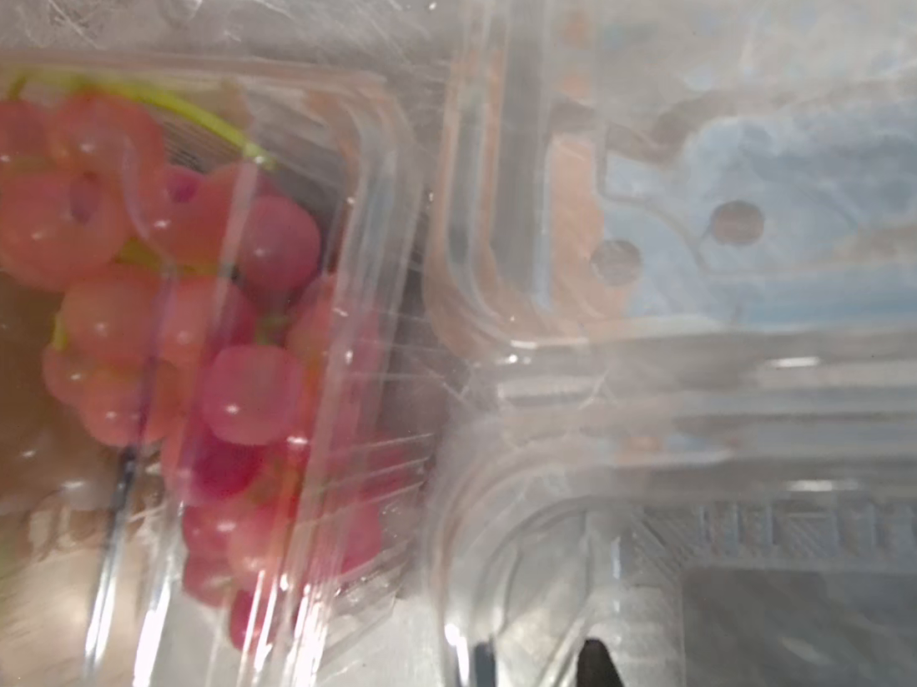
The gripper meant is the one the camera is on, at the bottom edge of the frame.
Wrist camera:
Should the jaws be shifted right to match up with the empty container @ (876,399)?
Yes

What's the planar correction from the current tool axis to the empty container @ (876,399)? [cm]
The sideways and vertical offset from the gripper's axis to the empty container @ (876,399) is 7.0 centimeters right and 2.8 centimeters up.

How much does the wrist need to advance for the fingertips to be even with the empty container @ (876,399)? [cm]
Moving straight along its axis, the tool tip reaches the level of the empty container @ (876,399) after 3.7 centimeters.

